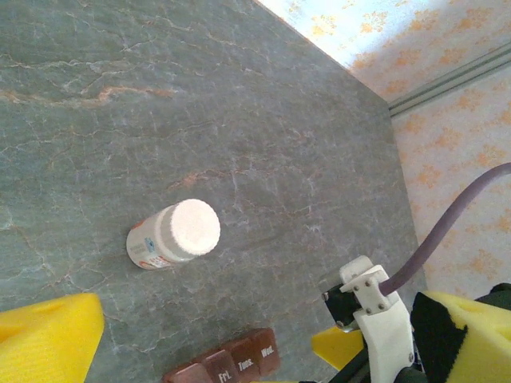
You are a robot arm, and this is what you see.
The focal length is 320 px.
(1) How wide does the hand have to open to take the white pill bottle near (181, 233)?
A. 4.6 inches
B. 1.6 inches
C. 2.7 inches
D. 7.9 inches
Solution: B.
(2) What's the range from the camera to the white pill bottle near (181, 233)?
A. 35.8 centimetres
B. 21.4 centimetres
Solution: B.
